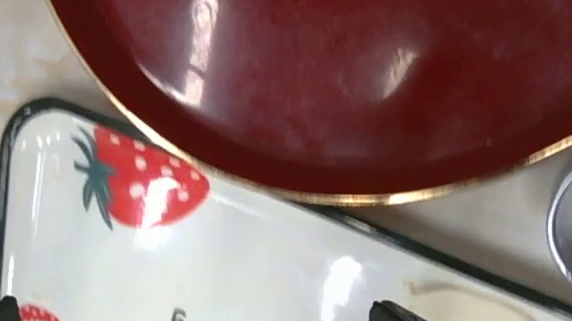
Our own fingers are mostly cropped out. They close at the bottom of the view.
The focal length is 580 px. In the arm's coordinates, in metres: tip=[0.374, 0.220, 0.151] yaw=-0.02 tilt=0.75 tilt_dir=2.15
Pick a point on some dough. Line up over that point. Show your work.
Dough: at (478, 319)
Going straight down, the gripper lands at: (331, 211)
Error right in the image ≈ 0.066 m
Error up in the image ≈ -0.040 m
Image right, in the arm's axes = (cos(yaw), sin(yaw)) = (cos(-0.02), sin(-0.02)) = (1.000, -0.020)
Image up, in the arm's axes = (-sin(yaw), cos(yaw)) = (0.020, 1.000)
Move = error right * image right + error up * image up = 0.066 * (1.000, -0.020) + (-0.040) * (0.020, 1.000) = (0.065, -0.041) m
Goal = tip + move = (0.374, 0.220) + (0.065, -0.041) = (0.439, 0.179) m
Length of the move = sqrt(0.065^2 + (-0.041)^2) = 0.077 m
Lined up already (within 0.02 m)? 0.077 >= 0.02, so no
